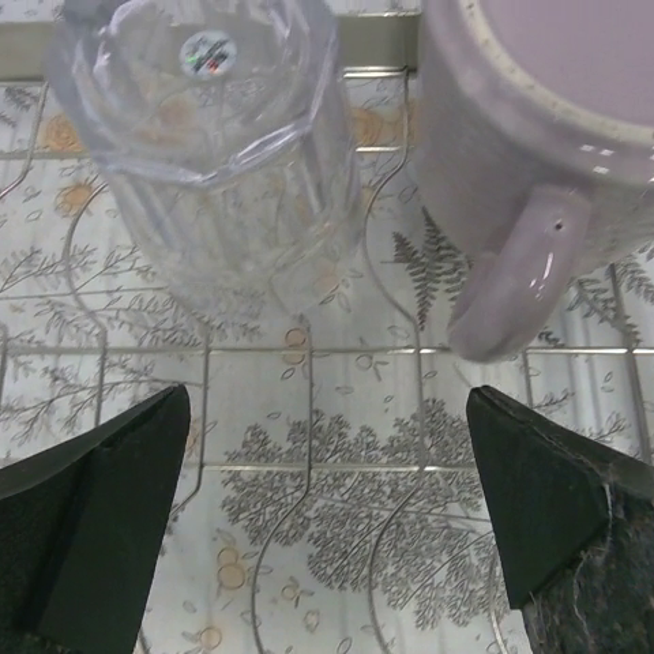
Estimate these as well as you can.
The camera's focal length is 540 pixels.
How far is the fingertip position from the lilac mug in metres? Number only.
0.092

